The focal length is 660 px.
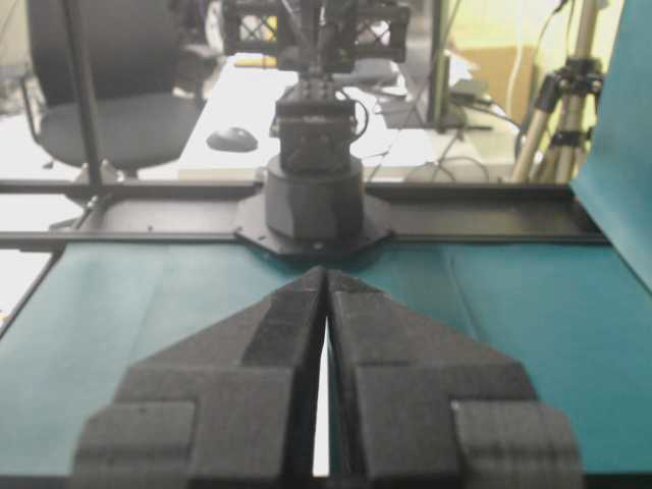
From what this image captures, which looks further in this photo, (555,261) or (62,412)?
(555,261)

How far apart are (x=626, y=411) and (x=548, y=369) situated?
0.177 ft

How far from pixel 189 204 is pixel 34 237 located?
15.8 centimetres

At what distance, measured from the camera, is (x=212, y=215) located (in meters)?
0.676

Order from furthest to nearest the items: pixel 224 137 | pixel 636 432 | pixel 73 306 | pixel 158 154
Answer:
pixel 158 154 > pixel 224 137 > pixel 73 306 > pixel 636 432

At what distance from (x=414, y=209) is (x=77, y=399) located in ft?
1.264

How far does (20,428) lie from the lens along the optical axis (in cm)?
39.4

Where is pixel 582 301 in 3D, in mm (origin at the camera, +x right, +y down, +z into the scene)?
(202, 36, 521)

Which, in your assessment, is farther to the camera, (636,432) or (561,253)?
(561,253)

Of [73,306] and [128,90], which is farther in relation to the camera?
[128,90]

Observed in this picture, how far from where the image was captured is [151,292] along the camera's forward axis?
1.733ft

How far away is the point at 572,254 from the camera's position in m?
0.584

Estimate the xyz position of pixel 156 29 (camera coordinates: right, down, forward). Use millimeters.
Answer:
(-456, -617, 1809)

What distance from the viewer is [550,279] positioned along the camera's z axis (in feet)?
1.798

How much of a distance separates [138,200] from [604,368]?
484 mm

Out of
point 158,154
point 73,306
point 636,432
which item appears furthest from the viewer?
point 158,154

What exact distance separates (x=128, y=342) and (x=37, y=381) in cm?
6.5

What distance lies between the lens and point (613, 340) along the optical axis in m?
0.475

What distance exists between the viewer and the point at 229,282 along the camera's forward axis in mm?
541

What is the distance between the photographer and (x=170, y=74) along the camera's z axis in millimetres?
1883

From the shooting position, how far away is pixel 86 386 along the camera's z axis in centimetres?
43.0

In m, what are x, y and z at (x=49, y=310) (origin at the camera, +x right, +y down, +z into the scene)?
(-0.209, 0.042, 0.506)

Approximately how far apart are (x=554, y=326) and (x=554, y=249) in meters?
0.124
